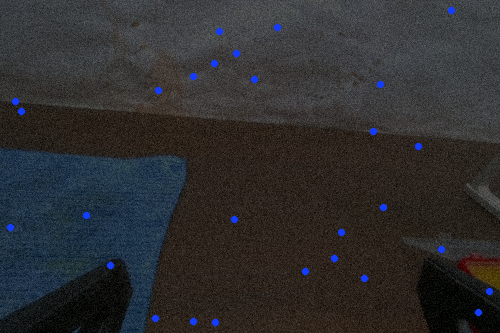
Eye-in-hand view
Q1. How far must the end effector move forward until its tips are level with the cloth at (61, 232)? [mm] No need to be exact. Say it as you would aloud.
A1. one hundred fifty-eight millimetres

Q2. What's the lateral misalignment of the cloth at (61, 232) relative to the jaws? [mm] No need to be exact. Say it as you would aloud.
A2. left two hundred twenty-one millimetres

